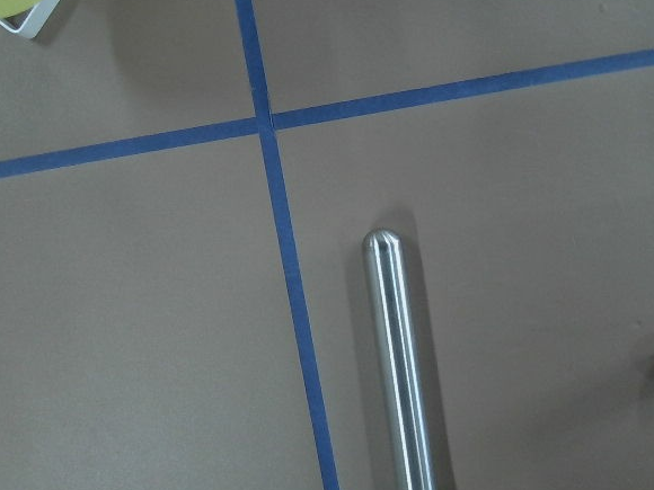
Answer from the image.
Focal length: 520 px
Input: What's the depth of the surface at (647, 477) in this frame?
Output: 12.9 inches.
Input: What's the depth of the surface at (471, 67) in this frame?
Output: 11.9 inches.
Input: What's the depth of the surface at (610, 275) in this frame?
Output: 12.4 inches.
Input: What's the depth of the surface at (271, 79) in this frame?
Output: 12.1 inches.
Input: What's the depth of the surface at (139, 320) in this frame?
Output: 12.9 inches.
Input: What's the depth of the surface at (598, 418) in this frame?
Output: 12.8 inches.
